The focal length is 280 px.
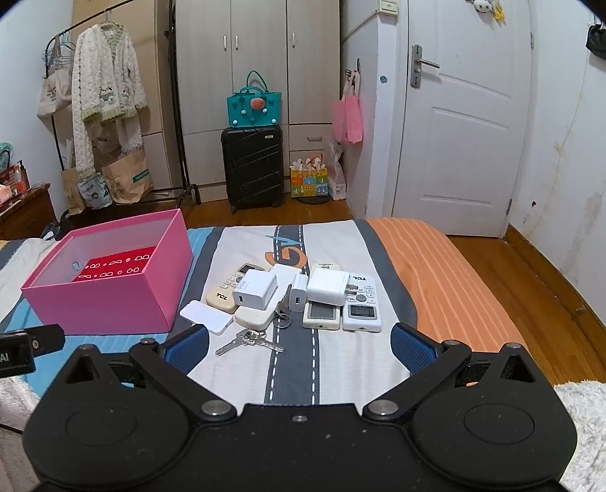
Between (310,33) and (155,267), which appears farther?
(310,33)

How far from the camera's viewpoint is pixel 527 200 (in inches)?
48.37

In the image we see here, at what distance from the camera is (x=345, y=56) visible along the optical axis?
1.43 metres

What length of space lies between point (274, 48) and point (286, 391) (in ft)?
5.93

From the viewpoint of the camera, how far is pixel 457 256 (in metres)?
0.54

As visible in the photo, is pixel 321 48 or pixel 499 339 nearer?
pixel 499 339

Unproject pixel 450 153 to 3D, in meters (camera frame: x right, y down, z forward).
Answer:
(0.770, -0.567, 1.207)

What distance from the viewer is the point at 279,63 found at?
1.41 meters

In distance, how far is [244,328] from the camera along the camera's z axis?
381 mm

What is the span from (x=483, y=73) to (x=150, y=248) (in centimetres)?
157.9

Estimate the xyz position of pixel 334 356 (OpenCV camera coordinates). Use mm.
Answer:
(43, 114, 336)

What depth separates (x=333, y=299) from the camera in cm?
37.8

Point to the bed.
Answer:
(398, 242)

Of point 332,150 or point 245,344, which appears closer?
point 245,344

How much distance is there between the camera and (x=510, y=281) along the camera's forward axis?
116.6 centimetres

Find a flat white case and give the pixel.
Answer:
(206, 317)

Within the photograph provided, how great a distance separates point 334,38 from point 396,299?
5.790ft

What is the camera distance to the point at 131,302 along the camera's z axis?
32.4cm

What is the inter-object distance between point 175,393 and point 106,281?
0.32 metres
